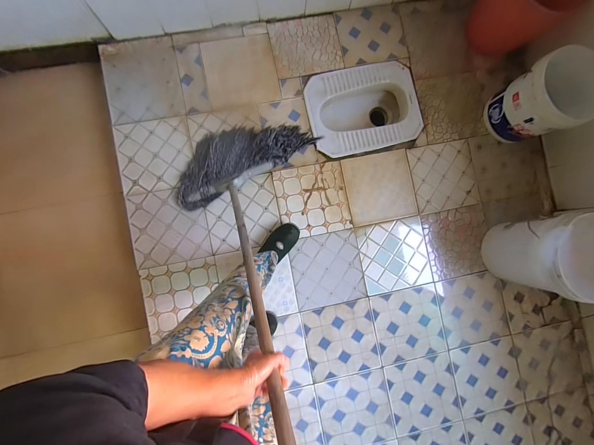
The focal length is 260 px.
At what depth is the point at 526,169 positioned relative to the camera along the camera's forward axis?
1122 mm

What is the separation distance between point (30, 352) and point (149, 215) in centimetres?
77.4

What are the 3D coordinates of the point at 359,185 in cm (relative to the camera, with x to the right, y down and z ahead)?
(26.7, -15.6, 109.3)

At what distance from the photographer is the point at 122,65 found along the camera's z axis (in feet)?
3.506

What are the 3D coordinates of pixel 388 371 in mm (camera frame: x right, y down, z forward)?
(383, 622, 1074)

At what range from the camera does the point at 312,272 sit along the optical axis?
1079mm

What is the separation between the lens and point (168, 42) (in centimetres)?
108.1

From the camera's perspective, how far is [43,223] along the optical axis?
46.11 inches

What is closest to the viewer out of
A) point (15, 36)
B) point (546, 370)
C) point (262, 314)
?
point (262, 314)

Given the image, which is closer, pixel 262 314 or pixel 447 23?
pixel 262 314

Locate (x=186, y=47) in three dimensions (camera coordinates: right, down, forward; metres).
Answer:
(-0.469, -0.742, 1.087)

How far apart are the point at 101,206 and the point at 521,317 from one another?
193.8 cm

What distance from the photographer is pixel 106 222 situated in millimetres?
1218

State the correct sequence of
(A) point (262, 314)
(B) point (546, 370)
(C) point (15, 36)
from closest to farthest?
(A) point (262, 314), (C) point (15, 36), (B) point (546, 370)

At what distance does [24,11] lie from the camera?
0.921m

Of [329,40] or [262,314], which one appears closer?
[262,314]

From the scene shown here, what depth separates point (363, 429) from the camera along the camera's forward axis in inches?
41.87

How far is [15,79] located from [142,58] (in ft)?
1.954

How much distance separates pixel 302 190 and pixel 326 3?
792 millimetres

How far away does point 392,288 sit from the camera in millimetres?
1092

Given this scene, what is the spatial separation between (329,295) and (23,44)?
159.0 cm

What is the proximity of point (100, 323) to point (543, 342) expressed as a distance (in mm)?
1986
